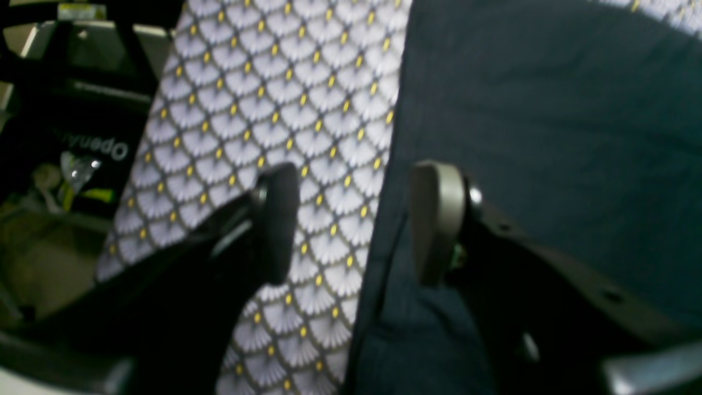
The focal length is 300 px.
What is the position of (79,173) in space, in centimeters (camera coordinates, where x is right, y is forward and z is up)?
(-67.9, 72.0, 6.8)

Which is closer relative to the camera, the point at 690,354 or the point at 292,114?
the point at 690,354

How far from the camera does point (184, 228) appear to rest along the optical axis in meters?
0.246

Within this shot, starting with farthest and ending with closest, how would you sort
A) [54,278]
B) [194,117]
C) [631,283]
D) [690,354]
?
[54,278]
[194,117]
[631,283]
[690,354]

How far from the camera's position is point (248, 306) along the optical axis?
0.235 metres

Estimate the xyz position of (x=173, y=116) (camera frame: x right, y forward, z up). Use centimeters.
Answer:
(-16.1, 26.0, 7.4)

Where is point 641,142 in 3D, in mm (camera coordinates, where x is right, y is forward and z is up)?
(216, 223, 44)

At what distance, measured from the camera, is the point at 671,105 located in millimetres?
224

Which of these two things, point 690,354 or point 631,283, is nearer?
point 690,354

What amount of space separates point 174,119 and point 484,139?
26.3 centimetres

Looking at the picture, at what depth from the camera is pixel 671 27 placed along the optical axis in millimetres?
231

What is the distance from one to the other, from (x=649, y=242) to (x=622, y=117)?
96 mm

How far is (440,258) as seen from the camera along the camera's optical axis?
0.296 feet

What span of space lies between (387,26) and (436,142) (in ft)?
0.366

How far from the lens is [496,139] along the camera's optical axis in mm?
234

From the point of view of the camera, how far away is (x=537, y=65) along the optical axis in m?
0.238

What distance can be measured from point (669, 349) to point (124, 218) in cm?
31.9

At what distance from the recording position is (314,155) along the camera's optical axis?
24.7 centimetres

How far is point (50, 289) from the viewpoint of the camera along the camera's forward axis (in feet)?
3.414

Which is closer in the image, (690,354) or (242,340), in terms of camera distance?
(690,354)

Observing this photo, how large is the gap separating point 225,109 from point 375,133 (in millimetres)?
133

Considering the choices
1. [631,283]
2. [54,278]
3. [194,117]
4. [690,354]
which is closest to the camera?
[690,354]

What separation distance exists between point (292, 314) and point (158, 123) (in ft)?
0.661
